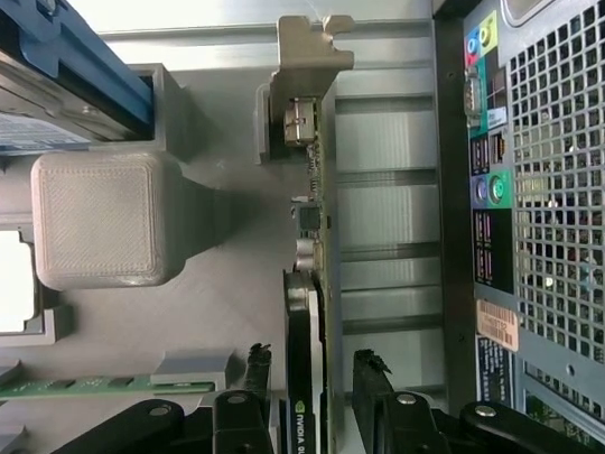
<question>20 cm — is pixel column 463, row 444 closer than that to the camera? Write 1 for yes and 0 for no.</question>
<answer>1</answer>
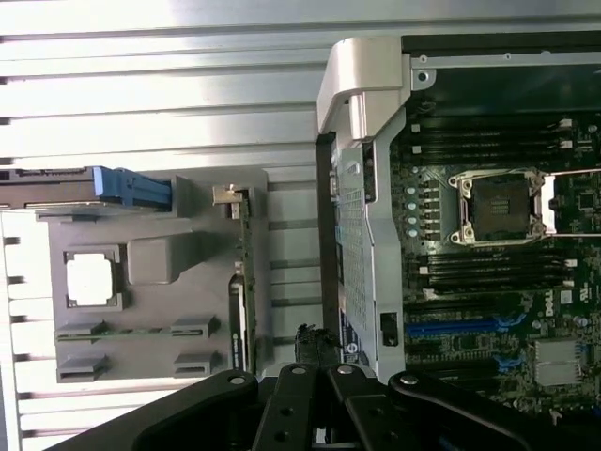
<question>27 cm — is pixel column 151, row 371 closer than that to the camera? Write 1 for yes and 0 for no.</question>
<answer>0</answer>
